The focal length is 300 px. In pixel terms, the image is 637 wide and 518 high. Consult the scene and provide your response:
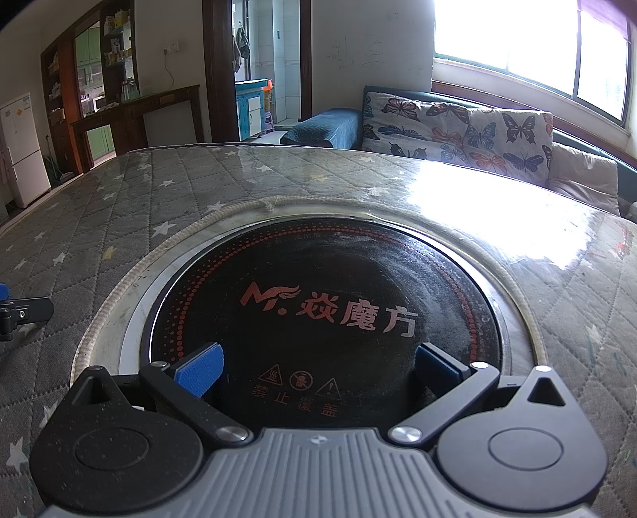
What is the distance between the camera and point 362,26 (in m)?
1.313

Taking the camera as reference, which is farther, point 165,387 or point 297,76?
point 297,76

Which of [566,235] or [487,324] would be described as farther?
[566,235]

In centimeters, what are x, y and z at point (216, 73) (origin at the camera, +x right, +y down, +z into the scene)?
(-79.4, -153.9, 175.6)

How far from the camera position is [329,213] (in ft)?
0.902

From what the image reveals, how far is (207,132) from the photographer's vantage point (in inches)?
81.07

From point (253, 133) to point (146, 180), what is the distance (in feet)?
9.934

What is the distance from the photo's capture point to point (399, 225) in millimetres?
260

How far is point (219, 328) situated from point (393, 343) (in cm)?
10.2

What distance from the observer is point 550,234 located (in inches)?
10.16

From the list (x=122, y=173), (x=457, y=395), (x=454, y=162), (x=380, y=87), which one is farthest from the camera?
(x=380, y=87)

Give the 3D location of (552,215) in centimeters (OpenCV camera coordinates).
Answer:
(30.5, -8.0, 29.7)

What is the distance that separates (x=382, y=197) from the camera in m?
0.302

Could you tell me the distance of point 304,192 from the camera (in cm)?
30.9

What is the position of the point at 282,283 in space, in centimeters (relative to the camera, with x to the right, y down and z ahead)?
(-2.6, 0.5, 20.0)

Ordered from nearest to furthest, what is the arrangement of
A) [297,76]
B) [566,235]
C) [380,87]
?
[566,235] → [380,87] → [297,76]

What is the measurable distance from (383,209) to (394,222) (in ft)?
0.076

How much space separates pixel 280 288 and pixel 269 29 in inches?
169.40

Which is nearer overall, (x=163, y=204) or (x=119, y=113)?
(x=163, y=204)

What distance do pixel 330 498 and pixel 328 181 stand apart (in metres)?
0.327

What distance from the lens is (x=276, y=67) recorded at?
3256 millimetres

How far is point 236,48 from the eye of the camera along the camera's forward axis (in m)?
2.276

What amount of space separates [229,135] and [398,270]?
2.406 m
